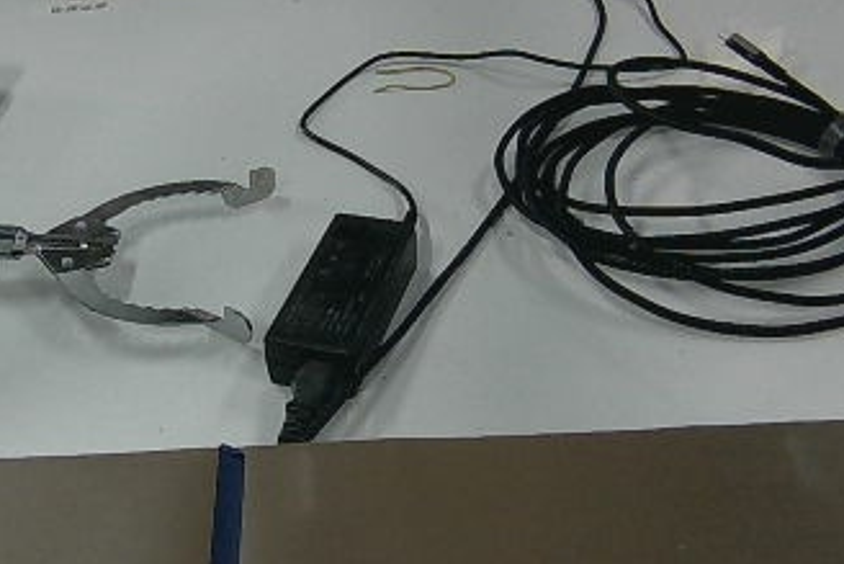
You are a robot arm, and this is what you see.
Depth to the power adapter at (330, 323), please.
I'd estimate 56.5 cm.
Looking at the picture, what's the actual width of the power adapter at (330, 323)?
I'd say 5.0 cm.
